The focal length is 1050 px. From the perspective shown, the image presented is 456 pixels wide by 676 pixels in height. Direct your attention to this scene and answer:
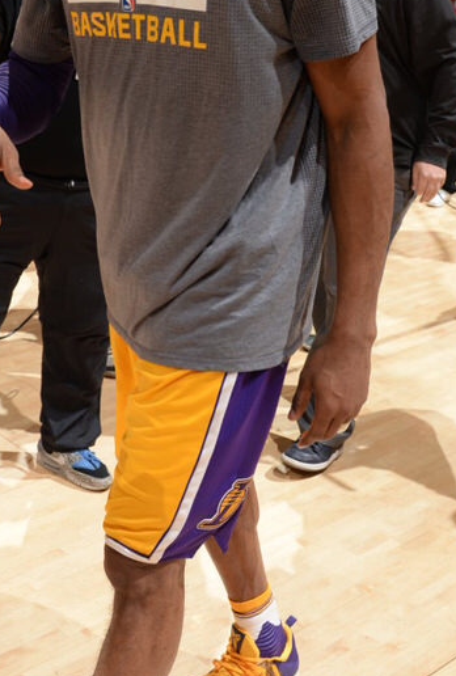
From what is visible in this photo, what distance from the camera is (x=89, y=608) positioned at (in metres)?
2.74

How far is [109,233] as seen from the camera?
175cm

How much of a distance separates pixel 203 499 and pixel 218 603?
3.72ft

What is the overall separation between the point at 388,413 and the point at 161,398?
7.93 ft

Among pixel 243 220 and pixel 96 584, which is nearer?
pixel 243 220

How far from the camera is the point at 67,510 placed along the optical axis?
3.17m

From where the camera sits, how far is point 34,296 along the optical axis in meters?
4.91

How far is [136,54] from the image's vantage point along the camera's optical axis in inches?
62.5

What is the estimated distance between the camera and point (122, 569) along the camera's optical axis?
1765mm

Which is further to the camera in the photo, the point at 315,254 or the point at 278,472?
the point at 278,472

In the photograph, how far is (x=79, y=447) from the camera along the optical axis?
334 cm

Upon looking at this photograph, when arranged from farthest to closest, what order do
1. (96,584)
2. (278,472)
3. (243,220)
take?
1. (278,472)
2. (96,584)
3. (243,220)

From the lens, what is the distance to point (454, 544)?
3.17 metres

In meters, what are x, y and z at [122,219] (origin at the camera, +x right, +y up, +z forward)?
(-0.17, 0.19, 1.70)

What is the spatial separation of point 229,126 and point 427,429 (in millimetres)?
2535

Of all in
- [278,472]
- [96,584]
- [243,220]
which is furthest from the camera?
[278,472]

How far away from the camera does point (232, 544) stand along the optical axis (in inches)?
89.9

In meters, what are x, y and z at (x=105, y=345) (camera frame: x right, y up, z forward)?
(-0.37, -0.02, 3.22)

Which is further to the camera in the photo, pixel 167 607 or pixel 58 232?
pixel 58 232

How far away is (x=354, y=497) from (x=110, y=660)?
175cm

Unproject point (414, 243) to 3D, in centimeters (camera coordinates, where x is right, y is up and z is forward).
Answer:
(109, 56, 621)

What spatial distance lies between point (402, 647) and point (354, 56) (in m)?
1.64

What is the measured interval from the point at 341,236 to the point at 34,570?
1.58 meters
